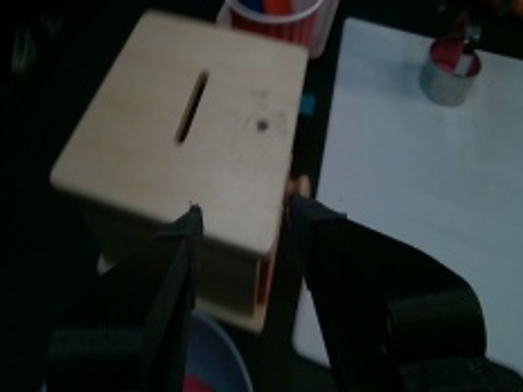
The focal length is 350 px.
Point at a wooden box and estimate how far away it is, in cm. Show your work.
Position in the image: (188, 113)
Opposite edges: (72, 137), (282, 189)
Size in the image = sqrt((282 - 72)**2 + (189 - 137)**2) = 216 px
Physical size ~ 15.6 cm
Distance = focal length * physical size / size in the image = 350 * 15.6 / 216 = 25.3 cm
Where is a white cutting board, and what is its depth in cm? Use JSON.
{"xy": [449, 185], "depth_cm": 37.7}
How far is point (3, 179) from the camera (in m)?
0.380
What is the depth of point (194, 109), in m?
0.285
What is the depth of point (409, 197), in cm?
37.0
